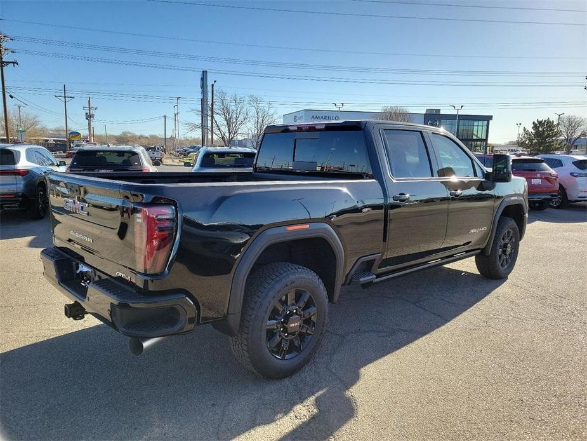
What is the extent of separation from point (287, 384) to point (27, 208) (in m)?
8.68

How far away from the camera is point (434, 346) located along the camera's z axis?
363 centimetres

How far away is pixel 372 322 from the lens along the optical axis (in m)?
4.16

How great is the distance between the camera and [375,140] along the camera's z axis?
3766 mm

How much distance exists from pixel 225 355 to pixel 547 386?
252 cm

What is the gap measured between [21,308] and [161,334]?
2.83m

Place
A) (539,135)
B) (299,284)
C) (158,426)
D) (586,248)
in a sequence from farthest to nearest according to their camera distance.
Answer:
(539,135) → (586,248) → (299,284) → (158,426)

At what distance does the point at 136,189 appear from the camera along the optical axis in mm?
2324

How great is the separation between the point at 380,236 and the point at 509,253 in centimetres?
297

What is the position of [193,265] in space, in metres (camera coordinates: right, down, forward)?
(-0.61, 0.27, 2.44)

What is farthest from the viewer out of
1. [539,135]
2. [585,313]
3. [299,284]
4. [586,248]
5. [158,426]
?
[539,135]

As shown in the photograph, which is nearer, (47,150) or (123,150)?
(123,150)

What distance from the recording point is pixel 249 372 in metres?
3.12

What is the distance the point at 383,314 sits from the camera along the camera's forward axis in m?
4.36

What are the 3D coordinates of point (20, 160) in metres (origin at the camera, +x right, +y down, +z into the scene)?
(-6.01, -1.32, 8.85)

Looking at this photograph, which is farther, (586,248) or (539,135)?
(539,135)

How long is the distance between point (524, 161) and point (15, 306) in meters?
13.0

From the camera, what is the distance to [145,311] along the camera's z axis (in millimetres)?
2352

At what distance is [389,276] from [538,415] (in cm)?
160

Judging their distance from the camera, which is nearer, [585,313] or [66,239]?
[66,239]

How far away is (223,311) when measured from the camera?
2631mm

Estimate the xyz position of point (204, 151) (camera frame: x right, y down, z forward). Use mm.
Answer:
(-1993, -1534, 8953)

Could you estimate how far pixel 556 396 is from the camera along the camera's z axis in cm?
291
